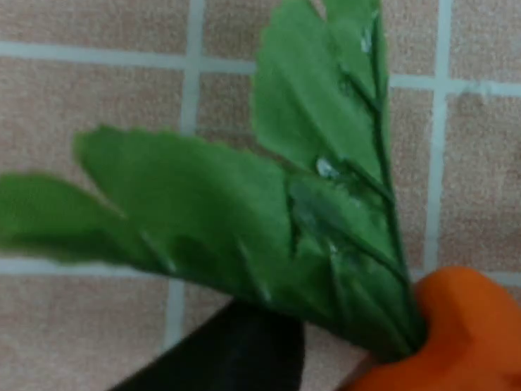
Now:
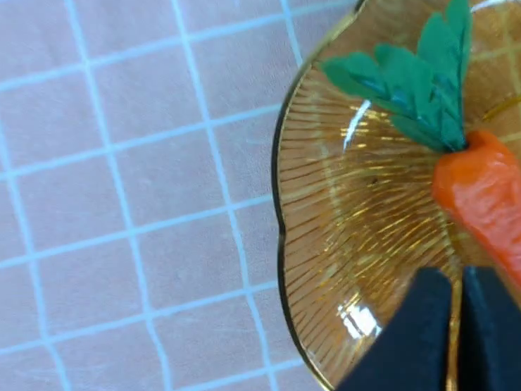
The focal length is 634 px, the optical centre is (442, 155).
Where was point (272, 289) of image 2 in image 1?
out of view
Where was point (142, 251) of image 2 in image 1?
out of view
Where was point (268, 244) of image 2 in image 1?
out of view
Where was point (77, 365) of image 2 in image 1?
out of view
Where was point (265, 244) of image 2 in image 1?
out of view
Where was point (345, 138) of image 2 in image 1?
out of view
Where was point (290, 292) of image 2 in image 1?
out of view
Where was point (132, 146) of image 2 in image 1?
out of view
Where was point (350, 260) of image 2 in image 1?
out of view
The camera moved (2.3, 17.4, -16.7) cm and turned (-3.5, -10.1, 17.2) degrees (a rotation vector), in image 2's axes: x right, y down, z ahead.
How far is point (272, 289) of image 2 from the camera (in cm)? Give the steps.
Same point in image 1: out of view, so can't triangulate
Depth by eye ≈ 29.5 cm
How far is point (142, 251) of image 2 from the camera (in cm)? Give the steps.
Same point in image 1: out of view, so can't triangulate
Depth by eye ≈ 29.5 cm
